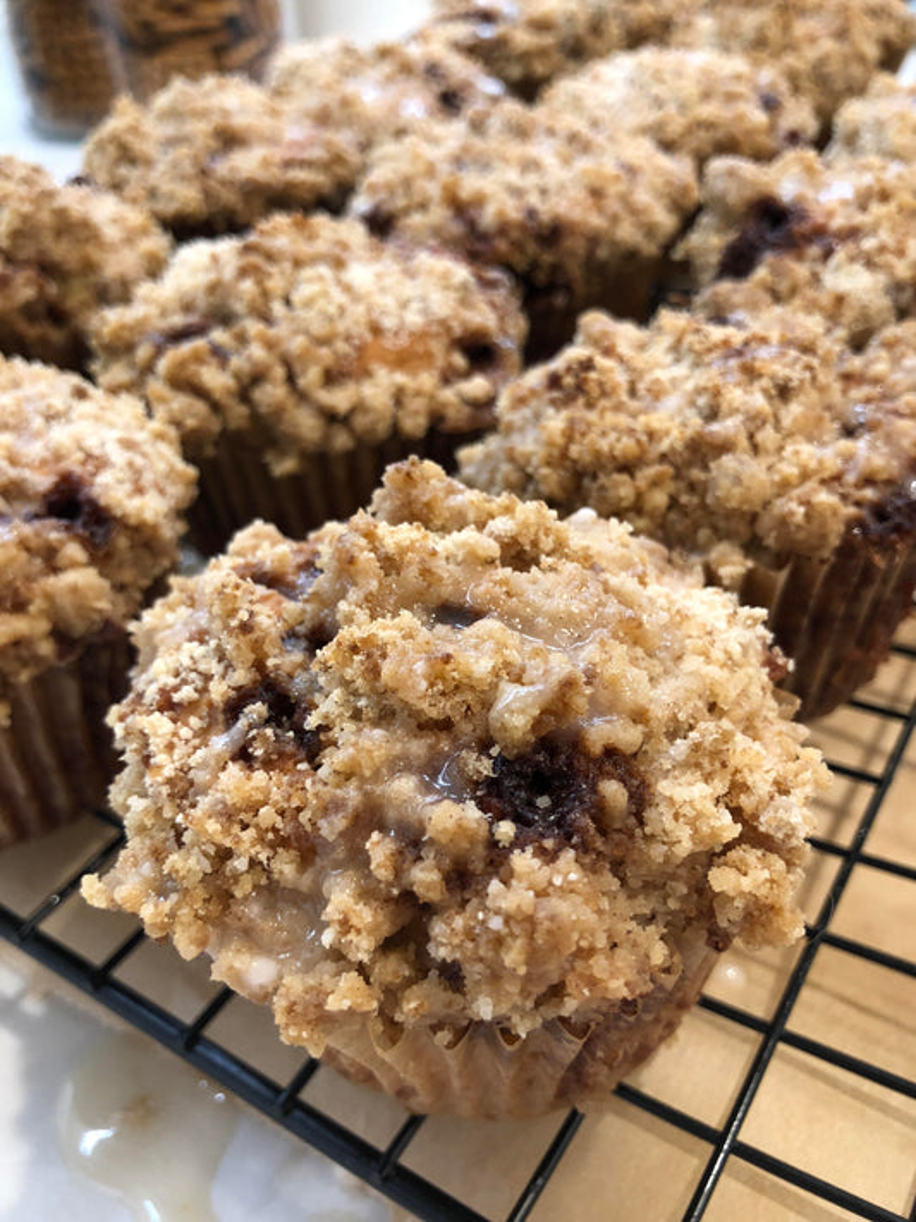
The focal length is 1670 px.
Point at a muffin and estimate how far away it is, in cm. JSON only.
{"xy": [461, 789], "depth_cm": 19.5}
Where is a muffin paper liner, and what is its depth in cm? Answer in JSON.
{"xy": [518, 1061], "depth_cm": 20.8}
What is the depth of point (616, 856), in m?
0.20
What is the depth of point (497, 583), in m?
0.21
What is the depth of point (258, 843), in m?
0.20
